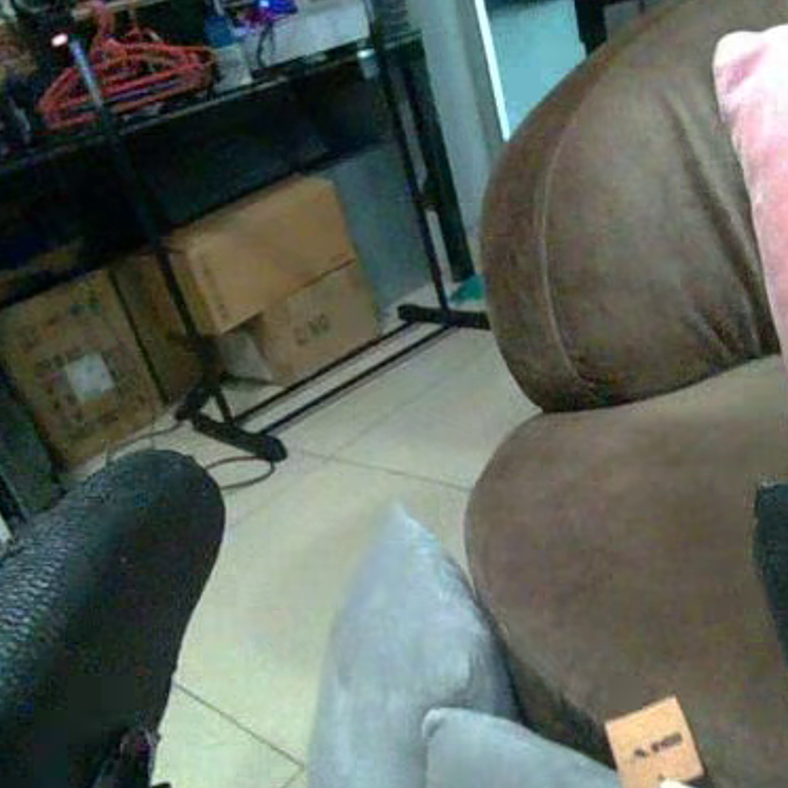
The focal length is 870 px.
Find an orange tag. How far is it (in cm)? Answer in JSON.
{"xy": [651, 740], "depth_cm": 47.4}
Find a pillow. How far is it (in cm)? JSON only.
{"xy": [413, 645], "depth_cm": 62.2}
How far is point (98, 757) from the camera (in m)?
0.07
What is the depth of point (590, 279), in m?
0.76
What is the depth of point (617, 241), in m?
0.76
